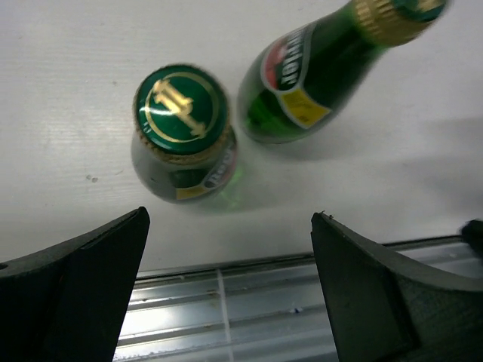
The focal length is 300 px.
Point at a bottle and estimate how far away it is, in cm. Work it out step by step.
Position in the image: (299, 83)
Endpoints: (307, 24), (361, 81)
Apparent size = √((361 − 307)² + (81 − 24)²) = 79 px
Physical size ≈ 3.8 cm
Depth = focal length × physical size ÷ apparent size = 300 × 3.8 ÷ 79 = 14.4 cm
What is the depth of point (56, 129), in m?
0.243
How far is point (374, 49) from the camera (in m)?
0.114
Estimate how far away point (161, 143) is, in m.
0.079
